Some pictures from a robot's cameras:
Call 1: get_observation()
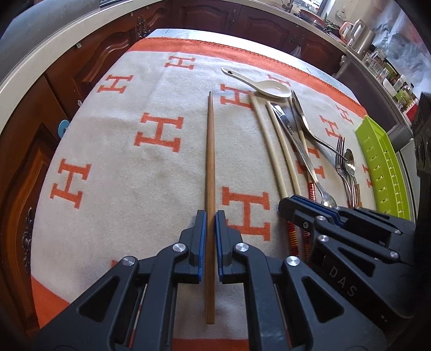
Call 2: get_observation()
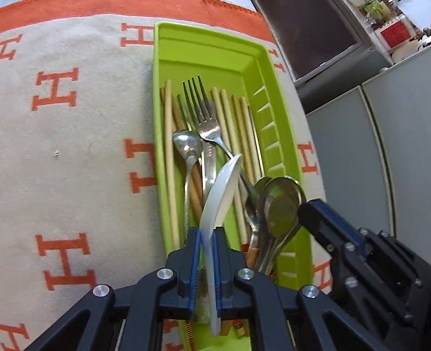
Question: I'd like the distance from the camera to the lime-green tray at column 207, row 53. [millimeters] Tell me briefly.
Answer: Around 187 millimeters.

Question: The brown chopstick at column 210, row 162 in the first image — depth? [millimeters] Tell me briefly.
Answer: 150 millimeters.

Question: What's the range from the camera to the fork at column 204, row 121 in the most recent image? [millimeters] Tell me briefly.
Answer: It's roughly 181 millimeters from the lens.

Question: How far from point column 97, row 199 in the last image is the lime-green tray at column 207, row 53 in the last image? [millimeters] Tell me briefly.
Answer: Looks like 170 millimeters.

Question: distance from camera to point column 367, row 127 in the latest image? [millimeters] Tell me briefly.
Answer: Depth: 440 millimeters.

